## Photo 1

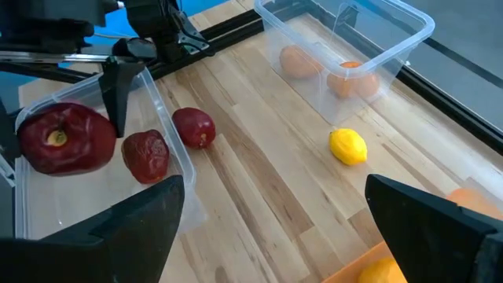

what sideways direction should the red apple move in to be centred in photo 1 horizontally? right
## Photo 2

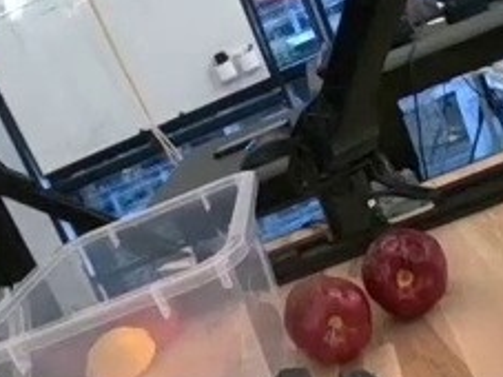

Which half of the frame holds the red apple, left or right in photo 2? right
